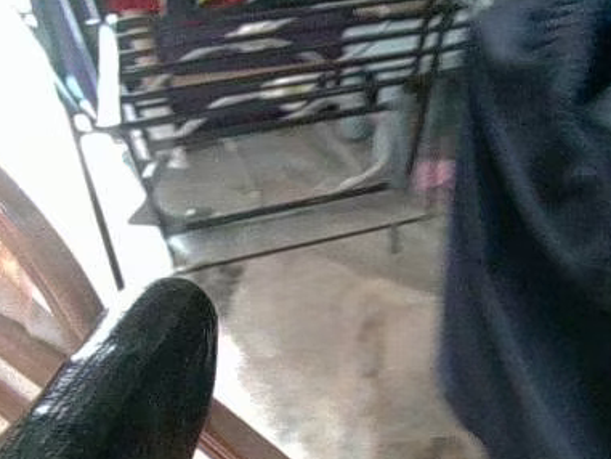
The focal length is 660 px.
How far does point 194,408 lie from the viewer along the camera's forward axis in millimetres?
90

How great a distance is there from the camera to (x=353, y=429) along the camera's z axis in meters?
0.917

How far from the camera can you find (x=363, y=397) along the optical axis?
955mm

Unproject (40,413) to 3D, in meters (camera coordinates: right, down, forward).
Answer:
(-0.027, 0.019, 0.068)

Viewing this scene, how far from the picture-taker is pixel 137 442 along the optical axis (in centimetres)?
7.0

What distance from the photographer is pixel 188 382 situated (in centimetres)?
8.6

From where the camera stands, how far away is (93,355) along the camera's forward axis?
7.6cm

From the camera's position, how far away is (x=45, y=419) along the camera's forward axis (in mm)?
66

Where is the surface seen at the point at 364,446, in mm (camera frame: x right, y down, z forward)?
(83, 309, 893)

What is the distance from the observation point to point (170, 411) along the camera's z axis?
79mm

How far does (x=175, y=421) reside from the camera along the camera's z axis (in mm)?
81
